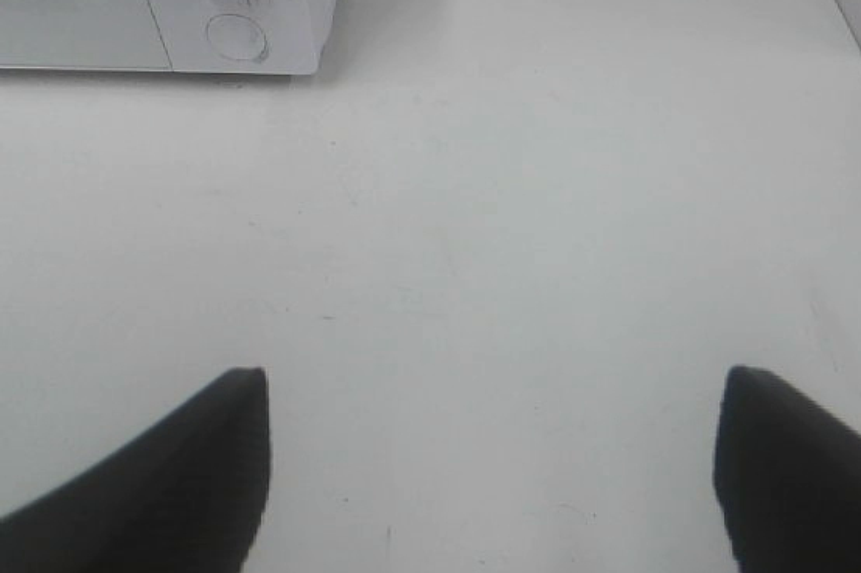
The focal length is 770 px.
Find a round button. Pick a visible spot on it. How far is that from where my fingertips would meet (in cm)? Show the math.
Where the fingertips would meet: pixel (498, 422), depth ≈ 12.0 cm
Round button: pixel (237, 38), depth ≈ 48.8 cm
Forward = object depth - fingertip depth = 48.8 - 12.0 = 36.8 cm
Right of the fingertips ≈ -16.3 cm
Down from the fingertips ≈ -14.6 cm
Total distance = √(forward² + right² + down²) = √(36.8² + (-16.3)² + (-14.6)²) = 42.8 cm
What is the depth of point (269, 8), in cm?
47.1
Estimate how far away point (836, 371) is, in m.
0.403
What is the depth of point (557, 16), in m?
0.592
